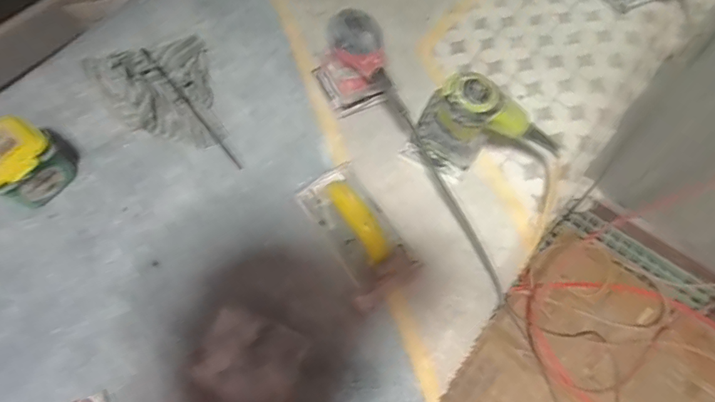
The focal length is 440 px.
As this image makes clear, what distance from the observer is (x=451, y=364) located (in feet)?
1.783

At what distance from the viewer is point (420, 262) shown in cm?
58.0

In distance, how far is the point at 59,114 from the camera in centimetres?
73.5

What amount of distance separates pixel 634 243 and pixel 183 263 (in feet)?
4.733

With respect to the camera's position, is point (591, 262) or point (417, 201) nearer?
point (417, 201)

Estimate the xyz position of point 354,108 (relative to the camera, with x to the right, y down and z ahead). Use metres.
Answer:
(-0.004, -0.144, 0.681)

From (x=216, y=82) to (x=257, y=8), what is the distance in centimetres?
28.7

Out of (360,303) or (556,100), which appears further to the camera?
(556,100)

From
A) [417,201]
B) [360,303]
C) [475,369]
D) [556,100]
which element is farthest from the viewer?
[475,369]

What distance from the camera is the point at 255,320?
540 mm

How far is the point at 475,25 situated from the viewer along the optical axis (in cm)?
77.1

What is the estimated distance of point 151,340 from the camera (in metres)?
0.550

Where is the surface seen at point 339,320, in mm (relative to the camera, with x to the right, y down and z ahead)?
(-22, 150, 545)

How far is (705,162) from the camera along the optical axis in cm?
111.7

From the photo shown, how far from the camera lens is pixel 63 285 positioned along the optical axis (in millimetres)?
575

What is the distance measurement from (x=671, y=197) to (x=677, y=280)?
350 millimetres

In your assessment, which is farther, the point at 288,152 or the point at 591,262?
the point at 591,262

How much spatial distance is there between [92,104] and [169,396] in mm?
485

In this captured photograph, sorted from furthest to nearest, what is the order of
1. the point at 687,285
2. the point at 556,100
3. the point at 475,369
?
the point at 687,285 → the point at 475,369 → the point at 556,100

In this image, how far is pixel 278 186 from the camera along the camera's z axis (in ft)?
2.094

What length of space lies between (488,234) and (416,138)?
0.551 ft

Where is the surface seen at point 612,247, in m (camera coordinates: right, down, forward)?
(0.835, 0.153, 1.429)

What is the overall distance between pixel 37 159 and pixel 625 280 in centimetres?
154.3
